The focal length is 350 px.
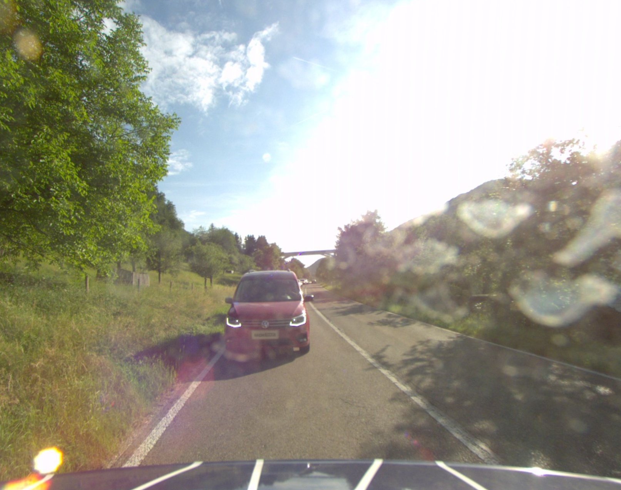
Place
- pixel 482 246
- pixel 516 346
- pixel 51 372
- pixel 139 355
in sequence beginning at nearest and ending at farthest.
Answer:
pixel 51 372, pixel 139 355, pixel 516 346, pixel 482 246

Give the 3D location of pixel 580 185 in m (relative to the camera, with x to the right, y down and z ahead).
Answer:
(8.23, -1.73, 12.60)

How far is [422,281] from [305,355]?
15.5 m

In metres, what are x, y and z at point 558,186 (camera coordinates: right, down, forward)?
(6.37, -1.44, 10.52)

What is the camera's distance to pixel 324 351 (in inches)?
310

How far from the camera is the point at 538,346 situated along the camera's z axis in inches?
302

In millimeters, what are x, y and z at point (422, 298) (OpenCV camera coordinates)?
(6084, 3117, 20659)

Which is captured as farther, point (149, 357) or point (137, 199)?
point (137, 199)

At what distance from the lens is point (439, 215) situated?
28.4m

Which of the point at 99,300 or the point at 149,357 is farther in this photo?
the point at 99,300

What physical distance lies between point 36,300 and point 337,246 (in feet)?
106

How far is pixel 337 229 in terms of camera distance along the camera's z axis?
127ft

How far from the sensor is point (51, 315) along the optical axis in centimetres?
761

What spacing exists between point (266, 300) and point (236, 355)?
2146 mm

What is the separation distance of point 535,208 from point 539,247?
1.11 meters

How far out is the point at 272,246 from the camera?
73.1 metres

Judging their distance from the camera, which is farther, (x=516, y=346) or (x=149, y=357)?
(x=516, y=346)

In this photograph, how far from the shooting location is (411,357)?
23.8 ft

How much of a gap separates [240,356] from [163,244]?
2502 cm

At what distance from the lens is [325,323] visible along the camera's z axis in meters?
12.9

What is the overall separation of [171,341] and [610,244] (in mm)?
10635

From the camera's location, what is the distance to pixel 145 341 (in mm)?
7373

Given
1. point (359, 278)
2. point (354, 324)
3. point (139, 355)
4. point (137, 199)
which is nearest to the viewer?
point (139, 355)
